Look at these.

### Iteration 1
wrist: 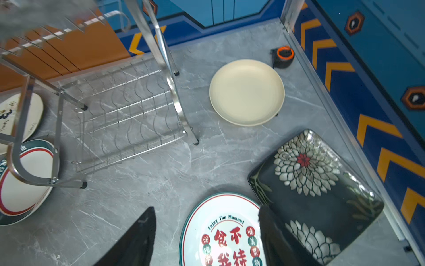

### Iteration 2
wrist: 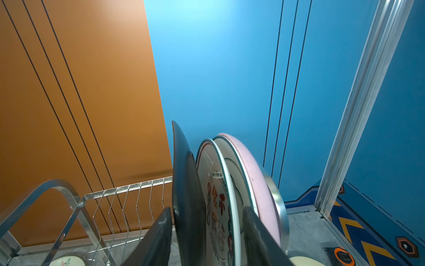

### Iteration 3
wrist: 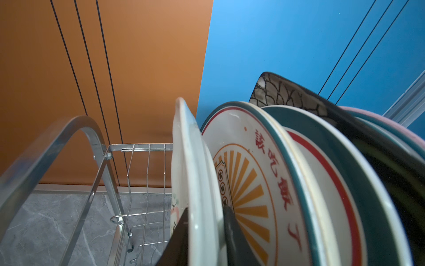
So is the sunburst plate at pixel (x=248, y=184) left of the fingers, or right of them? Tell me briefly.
That's right.
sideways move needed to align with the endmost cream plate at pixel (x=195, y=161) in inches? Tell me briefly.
Should be 0.2 inches left.
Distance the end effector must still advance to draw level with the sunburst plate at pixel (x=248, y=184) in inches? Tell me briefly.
Close to 1.0 inches.
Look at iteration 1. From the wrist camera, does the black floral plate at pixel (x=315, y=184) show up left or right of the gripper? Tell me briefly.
Right, judging by the image.
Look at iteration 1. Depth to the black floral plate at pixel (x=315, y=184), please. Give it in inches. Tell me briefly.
Around 12.6 inches.
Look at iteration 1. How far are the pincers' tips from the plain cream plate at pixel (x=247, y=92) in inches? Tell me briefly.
14.8 inches away.
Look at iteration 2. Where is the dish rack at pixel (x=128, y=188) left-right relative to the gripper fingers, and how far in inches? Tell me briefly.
Roughly 6.4 inches left.
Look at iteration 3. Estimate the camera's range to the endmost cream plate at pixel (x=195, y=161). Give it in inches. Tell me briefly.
Maybe 3.4 inches.
